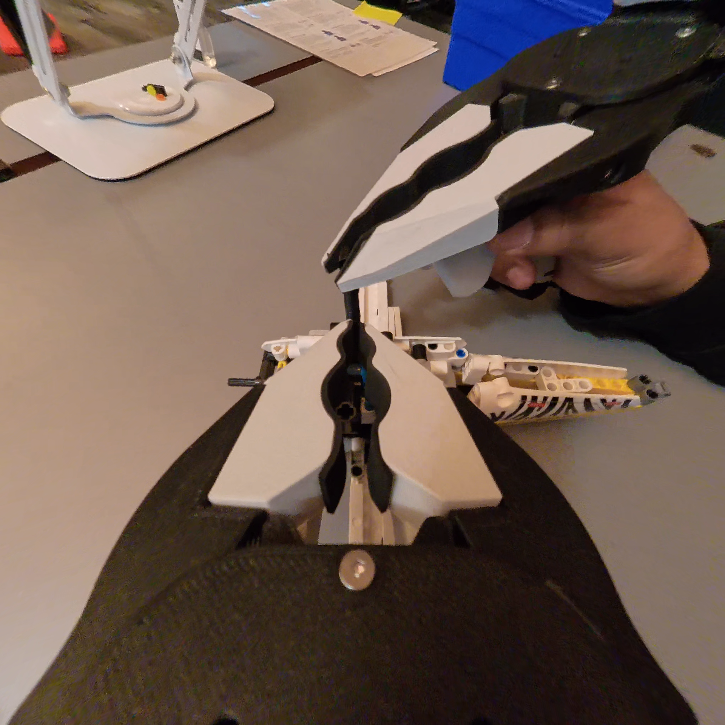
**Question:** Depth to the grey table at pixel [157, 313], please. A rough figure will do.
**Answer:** Roughly 21 cm.

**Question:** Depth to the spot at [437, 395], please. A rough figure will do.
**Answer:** Roughly 9 cm.

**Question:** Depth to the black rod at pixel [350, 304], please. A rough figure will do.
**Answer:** Roughly 14 cm.

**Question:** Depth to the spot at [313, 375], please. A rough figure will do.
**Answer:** Roughly 10 cm.

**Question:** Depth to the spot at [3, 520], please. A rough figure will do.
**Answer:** Roughly 14 cm.

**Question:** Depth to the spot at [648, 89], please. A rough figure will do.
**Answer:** Roughly 10 cm.

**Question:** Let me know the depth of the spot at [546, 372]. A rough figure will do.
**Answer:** Roughly 15 cm.

